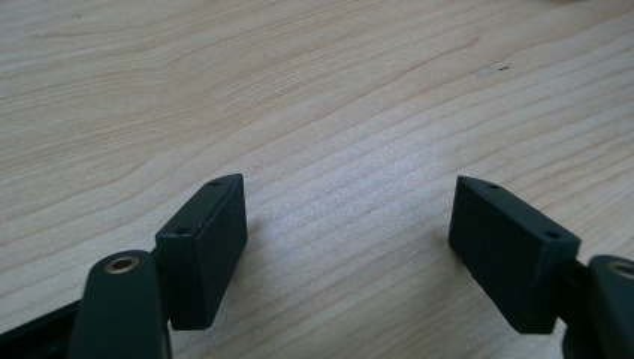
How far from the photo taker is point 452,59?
0.149 meters

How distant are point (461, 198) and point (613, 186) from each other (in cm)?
7.6

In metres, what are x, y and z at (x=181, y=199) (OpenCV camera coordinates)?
(-0.048, 0.007, 0.114)

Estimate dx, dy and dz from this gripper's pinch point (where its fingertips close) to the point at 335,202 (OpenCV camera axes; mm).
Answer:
(-3, 1, 0)

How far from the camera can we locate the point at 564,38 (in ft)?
0.512

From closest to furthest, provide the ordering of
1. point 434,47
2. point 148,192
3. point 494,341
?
point 494,341 → point 148,192 → point 434,47

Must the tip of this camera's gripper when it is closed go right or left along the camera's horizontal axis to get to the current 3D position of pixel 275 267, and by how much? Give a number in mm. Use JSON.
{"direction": "left", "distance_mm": 23}

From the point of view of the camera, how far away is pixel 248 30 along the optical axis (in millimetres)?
158

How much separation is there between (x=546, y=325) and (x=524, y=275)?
10mm

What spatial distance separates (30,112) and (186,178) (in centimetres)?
7.6

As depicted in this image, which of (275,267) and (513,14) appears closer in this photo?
(275,267)

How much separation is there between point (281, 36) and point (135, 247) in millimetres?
112

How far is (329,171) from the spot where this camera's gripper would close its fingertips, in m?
0.013

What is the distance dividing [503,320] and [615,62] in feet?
0.448

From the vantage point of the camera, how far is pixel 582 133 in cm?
12.8

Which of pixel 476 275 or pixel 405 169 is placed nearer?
pixel 476 275

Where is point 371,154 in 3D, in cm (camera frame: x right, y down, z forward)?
(2.1, -0.9, 12.3)

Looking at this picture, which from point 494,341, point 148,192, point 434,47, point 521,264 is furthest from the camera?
point 434,47

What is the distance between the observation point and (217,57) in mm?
148

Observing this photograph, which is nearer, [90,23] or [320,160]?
[320,160]

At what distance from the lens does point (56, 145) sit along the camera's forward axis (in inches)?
4.91

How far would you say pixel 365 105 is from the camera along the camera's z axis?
13.5 centimetres

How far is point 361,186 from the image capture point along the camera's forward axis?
0.117 meters

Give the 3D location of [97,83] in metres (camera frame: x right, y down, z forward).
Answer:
(-0.096, -0.042, 0.141)

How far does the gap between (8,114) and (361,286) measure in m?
0.155

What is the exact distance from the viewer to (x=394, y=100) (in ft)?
0.447

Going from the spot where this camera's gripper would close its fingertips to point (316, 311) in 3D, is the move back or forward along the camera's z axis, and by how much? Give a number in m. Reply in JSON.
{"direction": "back", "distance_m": 0.017}
